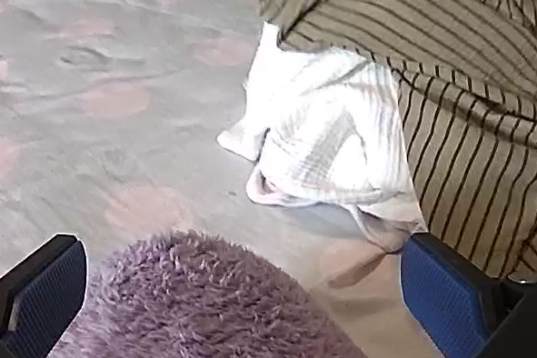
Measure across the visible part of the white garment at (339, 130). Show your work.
Real size: about 11.5 cm
Opposite edges: (312, 205), (366, 58)
Size in pixels = sqrt((366 - 312)^2 + (205 - 58)^2) = 157 px
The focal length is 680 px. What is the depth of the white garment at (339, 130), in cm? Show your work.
Distance from the camera = focal length * real size / size in pixels = 680 * 11.5 / 157 = 49.8 cm
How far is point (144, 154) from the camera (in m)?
0.597
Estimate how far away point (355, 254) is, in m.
0.468
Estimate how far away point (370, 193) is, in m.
0.468
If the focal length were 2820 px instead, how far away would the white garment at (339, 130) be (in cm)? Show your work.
Distance from the camera = focal length * real size / size in pixels = 2820 * 11.5 / 157 = 206.6 cm
